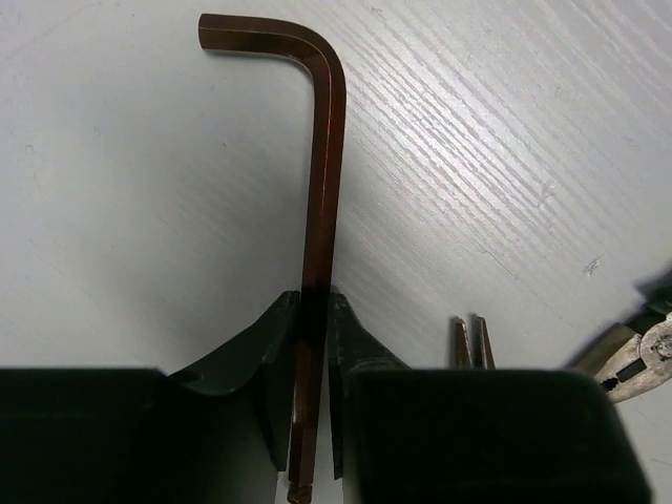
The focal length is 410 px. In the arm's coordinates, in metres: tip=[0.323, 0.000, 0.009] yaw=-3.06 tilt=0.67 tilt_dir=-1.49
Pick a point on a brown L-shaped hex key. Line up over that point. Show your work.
Brown L-shaped hex key: pixel (276, 37)
Going straight down, the gripper lands at: (313, 302)
Error right in the picture ≈ -0.010 m
Error up in the picture ≈ 0.086 m
Picture right, in the arm's axes = (cos(yaw), sin(yaw)) = (cos(-3.06), sin(-3.06)) = (-0.997, -0.082)
Picture up, in the arm's axes = (-sin(yaw), cos(yaw)) = (0.082, -0.997)
Move = error right * picture right + error up * picture up = -0.010 * (-0.997, -0.082) + 0.086 * (0.082, -0.997) = (0.017, -0.085) m
Goal = tip + move = (0.323, 0.000) + (0.017, -0.085) = (0.340, -0.085) m
Distance to move = sqrt(0.017^2 + (-0.085)^2) = 0.087 m
Lined up already (within 0.02 m)? 0.087 >= 0.02, so no
